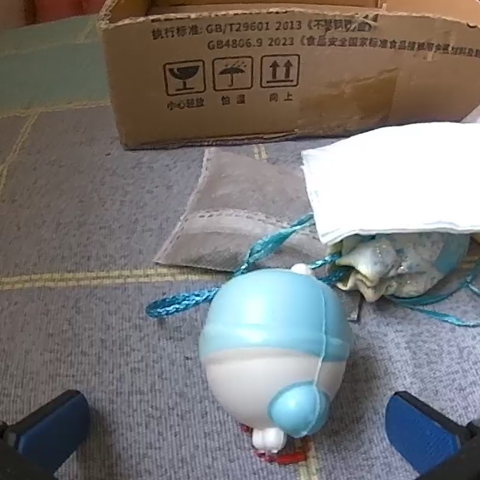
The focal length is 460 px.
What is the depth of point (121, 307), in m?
0.179
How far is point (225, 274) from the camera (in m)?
0.190
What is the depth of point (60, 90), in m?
0.295
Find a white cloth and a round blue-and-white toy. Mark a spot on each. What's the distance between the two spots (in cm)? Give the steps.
White cloth: pixel (417, 176), depth ≈ 16.7 cm
Round blue-and-white toy: pixel (275, 342), depth ≈ 12.2 cm
Offset across the image ≈ 8.5 cm
Depth offset = 16.7 − 12.2 = 4.5 cm
Straight-line distance = √(offset across the image² + depth offset²) = √(8.5² + 4.5²) = 9.6 cm
